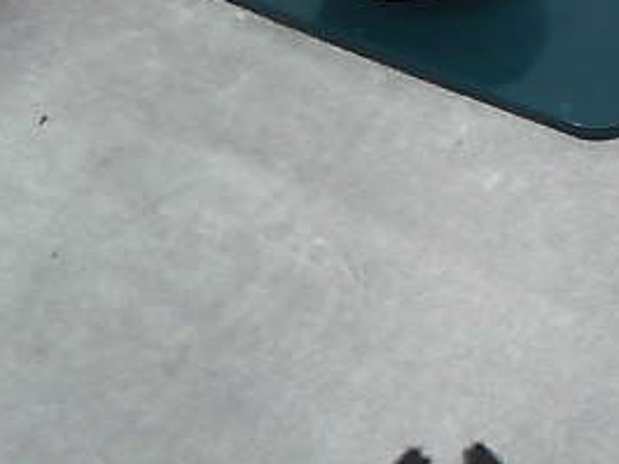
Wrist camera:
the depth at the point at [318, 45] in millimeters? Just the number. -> 507
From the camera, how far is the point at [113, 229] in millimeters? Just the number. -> 475
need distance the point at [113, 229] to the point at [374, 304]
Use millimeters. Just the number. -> 125
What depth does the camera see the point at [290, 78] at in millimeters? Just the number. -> 500
